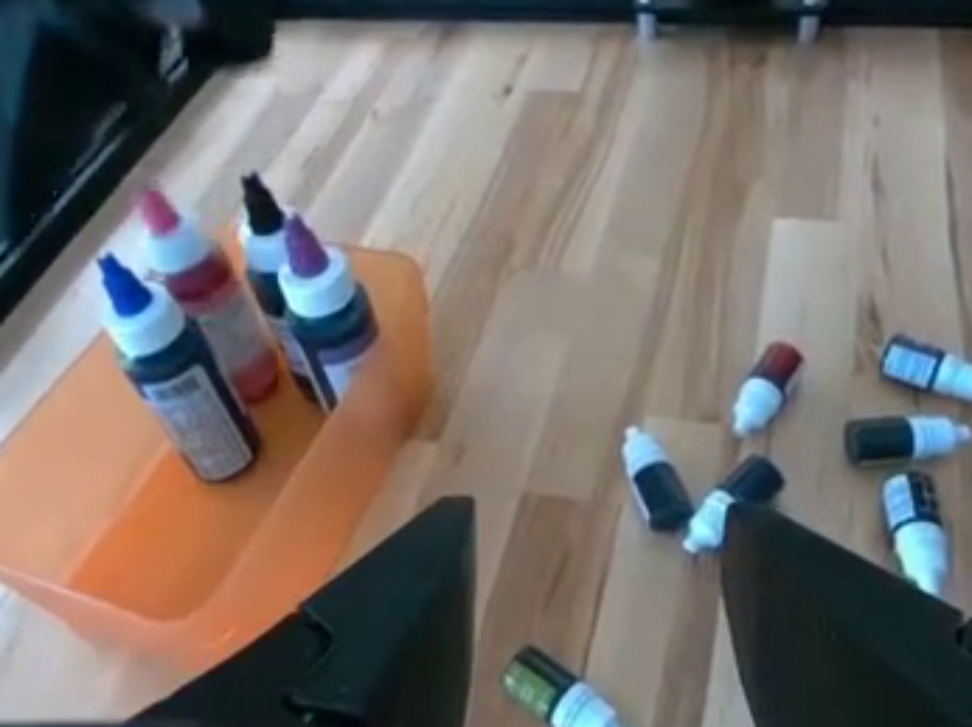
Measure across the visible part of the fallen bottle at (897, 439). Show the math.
Real span: about 5.2 cm
Edge pixels: (847, 443), (970, 434)
Span in pixels = sqrt((970 - 847)^2 + (443 - 434)^2) = 123 px
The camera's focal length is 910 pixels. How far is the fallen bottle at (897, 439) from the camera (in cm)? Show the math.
Distance from the camera = focal length * real span / span in pixels = 910 * 5.2 / 123 = 38.5 cm
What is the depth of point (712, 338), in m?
0.436
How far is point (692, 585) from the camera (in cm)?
35.4
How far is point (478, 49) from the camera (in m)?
0.641
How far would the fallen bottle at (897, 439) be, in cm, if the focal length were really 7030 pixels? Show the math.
Distance from the camera = focal length * real span / span in pixels = 7030 * 5.2 / 123 = 297.2 cm
